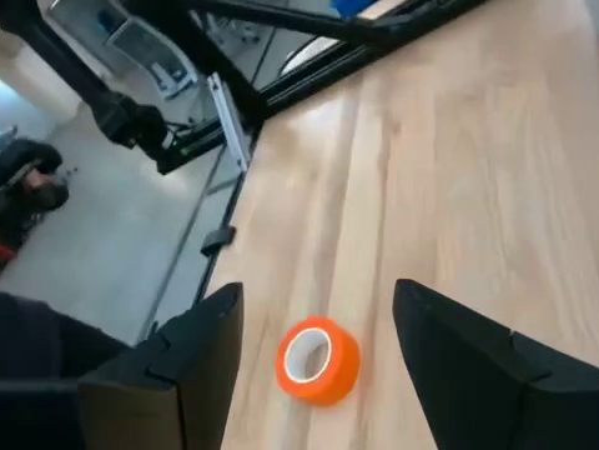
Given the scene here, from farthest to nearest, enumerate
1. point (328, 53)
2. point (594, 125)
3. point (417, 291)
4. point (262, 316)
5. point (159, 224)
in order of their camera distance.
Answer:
point (159, 224) → point (328, 53) → point (262, 316) → point (594, 125) → point (417, 291)

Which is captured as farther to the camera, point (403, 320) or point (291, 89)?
point (291, 89)

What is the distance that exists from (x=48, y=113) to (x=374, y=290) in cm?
542.6

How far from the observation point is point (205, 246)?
1.720 feet

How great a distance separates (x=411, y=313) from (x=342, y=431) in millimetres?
219

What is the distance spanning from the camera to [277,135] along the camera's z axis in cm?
59.4

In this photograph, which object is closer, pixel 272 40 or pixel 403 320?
pixel 403 320

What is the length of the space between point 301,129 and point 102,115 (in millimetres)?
391

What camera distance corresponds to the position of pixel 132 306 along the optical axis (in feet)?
7.823

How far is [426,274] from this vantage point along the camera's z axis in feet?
1.007

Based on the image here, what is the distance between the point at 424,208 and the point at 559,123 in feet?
0.376

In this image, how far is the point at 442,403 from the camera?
0.082 m

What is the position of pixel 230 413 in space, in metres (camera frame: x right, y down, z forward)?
(-0.061, 0.164, 0.346)

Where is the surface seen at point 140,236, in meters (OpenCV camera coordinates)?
(-1.175, 0.088, 2.895)

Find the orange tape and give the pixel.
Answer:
(317, 360)

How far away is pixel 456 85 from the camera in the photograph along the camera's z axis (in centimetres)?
40.9

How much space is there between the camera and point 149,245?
272.0 centimetres

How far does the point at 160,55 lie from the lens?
3247 millimetres
